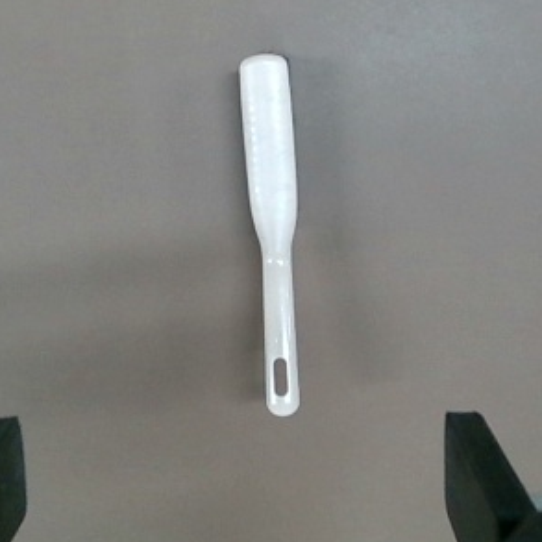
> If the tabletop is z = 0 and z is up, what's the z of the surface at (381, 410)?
0 millimeters
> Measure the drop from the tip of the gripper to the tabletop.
449 millimeters
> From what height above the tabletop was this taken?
608 millimeters
